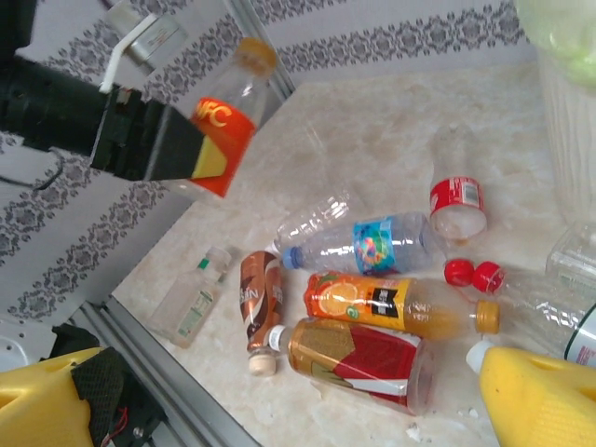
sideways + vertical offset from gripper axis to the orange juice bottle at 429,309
The sideways and vertical offset from the gripper's axis to the orange juice bottle at 429,309 is 12.8 cm to the right and 15.3 cm down.
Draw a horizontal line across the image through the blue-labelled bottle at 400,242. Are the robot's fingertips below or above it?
In the image, the robot's fingertips are below the blue-labelled bottle at 400,242.
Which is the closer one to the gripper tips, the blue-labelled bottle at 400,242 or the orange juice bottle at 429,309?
The orange juice bottle — that one's closer.
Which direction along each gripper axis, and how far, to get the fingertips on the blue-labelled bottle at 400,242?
Shift 11.8 cm to the right, 12.5 cm down and 29.9 cm forward.
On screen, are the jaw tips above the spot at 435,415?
Yes.
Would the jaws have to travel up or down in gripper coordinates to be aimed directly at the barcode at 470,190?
In the gripper's frame, pointing straight at the barcode at 470,190 requires the gripper to move down.
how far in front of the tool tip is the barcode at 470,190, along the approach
32.7 cm from the fingertips.
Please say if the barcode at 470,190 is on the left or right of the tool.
My answer: right.
